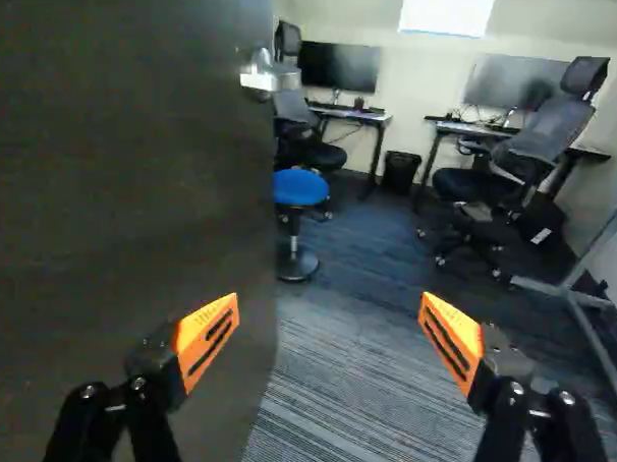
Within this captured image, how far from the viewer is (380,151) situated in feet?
8.864

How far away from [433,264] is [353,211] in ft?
2.922

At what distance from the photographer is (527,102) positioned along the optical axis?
6.467ft

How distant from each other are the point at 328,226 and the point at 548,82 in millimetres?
2116

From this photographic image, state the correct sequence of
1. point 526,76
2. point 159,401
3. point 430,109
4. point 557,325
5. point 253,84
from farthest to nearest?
point 430,109 > point 526,76 > point 557,325 > point 253,84 > point 159,401

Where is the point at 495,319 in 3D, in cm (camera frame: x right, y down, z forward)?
(104.0, 49.0, 125.8)

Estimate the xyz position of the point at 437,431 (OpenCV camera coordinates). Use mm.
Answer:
(465, 729, 803)

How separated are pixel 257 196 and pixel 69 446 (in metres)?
0.511

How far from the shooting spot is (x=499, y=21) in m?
1.918

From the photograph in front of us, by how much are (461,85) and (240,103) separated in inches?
102.49

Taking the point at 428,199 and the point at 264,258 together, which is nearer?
the point at 264,258

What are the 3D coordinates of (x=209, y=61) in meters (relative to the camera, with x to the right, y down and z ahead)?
(-0.129, -0.222, 0.337)

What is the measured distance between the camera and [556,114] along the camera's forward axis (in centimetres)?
132.9

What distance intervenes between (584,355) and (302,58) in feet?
10.276

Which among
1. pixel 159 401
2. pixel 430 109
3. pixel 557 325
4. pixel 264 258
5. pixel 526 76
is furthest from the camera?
pixel 430 109

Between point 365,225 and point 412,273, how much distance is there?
64.4cm

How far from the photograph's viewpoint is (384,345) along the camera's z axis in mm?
1101

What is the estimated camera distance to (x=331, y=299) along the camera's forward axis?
1.331 m

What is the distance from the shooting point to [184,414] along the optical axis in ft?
1.323

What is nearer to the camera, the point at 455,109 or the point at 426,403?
the point at 426,403

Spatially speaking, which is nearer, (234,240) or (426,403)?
(234,240)

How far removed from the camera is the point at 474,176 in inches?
63.30

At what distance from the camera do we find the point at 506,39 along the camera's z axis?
76.39 inches
